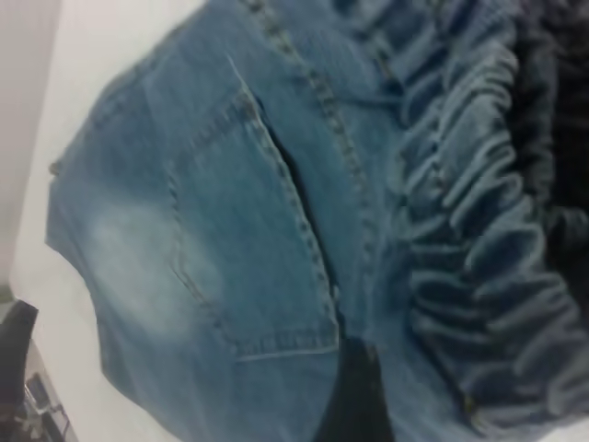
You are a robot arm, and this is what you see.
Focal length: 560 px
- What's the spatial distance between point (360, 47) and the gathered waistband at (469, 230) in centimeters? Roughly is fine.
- approximately 8cm
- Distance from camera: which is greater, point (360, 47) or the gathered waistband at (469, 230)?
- point (360, 47)
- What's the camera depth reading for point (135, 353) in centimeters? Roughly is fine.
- approximately 44cm
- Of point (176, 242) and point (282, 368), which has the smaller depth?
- point (282, 368)
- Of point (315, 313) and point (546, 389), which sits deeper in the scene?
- point (315, 313)
